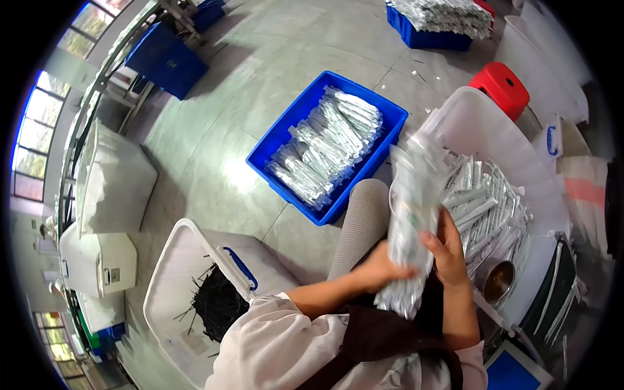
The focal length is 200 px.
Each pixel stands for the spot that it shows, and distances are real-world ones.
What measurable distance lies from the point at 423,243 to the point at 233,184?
100.5 centimetres

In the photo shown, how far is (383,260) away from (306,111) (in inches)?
29.22

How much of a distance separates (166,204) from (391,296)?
145.0cm

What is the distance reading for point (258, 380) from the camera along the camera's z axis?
0.111 metres

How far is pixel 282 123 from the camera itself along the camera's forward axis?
75.6 centimetres

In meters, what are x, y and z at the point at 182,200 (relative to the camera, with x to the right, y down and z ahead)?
(-0.877, -0.050, 1.102)

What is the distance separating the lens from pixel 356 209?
0.464 m

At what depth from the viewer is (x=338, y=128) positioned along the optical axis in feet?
2.539

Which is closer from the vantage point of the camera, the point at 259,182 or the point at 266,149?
the point at 266,149

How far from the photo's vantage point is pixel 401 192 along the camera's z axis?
25.0 cm

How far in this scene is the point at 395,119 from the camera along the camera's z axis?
27.70 inches

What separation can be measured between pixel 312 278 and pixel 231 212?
1.786 ft

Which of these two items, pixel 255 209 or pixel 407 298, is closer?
pixel 407 298

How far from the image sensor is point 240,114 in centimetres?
105.6

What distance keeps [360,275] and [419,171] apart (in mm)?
175

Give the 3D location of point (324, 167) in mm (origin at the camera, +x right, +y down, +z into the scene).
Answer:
(34, -168, 807)

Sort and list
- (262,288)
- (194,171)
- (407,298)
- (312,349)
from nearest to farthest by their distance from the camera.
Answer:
(312,349)
(407,298)
(262,288)
(194,171)

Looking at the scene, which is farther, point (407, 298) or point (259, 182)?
point (259, 182)

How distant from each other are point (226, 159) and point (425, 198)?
42.34 inches

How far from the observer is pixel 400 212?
0.832ft

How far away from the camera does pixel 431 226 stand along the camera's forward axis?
237 mm

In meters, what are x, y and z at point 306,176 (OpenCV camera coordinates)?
(-0.037, -0.126, 0.782)

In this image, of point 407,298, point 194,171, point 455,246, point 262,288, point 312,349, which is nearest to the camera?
point 312,349
